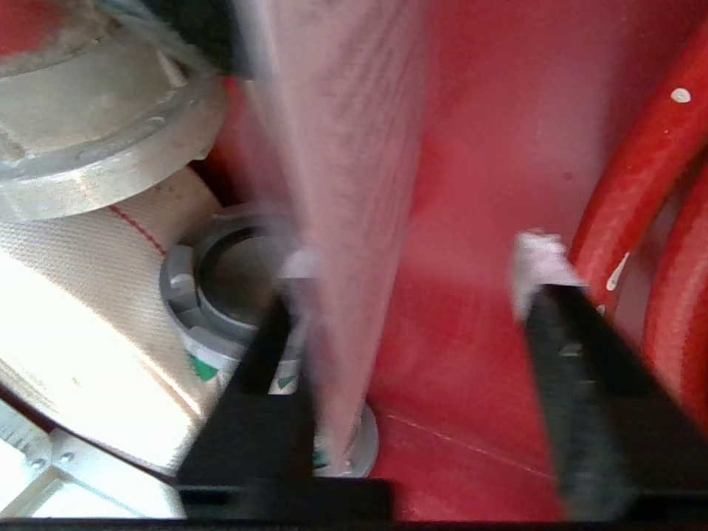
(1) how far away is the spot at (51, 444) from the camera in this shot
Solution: 41.4 centimetres.
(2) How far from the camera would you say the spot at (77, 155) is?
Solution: 16.2 centimetres.
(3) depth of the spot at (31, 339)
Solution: 29.7 centimetres.
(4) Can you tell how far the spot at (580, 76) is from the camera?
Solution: 16.7 centimetres.
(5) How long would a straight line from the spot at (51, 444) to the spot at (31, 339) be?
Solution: 16.8 centimetres.
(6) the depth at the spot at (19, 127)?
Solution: 15.7 centimetres.
